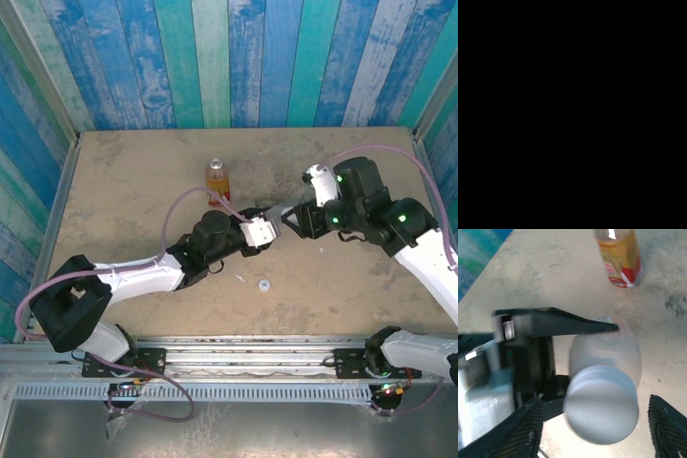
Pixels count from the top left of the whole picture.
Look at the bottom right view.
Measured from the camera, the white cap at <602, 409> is 3.7 inches away.
